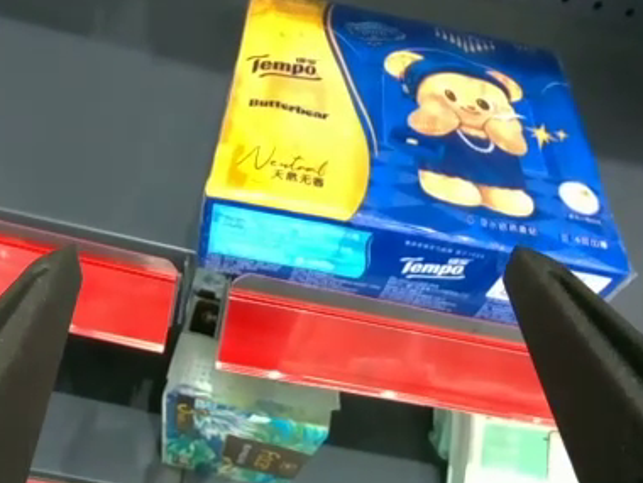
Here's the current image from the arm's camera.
I want to know how far the blue tissue box is from the camera. In mm, please. Just the number.
215
Does the blue tissue box stretch wider than 300 millimeters?
no
